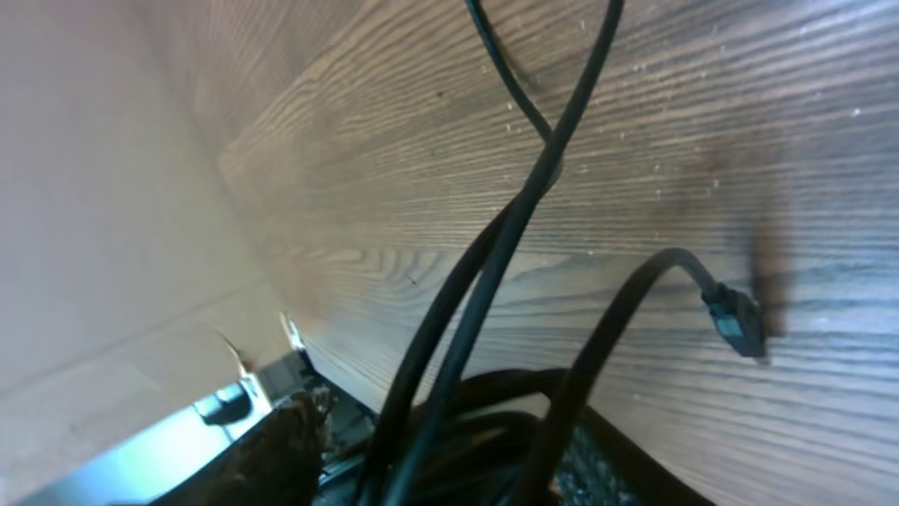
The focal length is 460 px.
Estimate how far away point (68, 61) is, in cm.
66.5
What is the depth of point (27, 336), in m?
0.638
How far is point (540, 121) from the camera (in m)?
0.210
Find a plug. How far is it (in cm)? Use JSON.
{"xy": [735, 311], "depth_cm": 16.4}
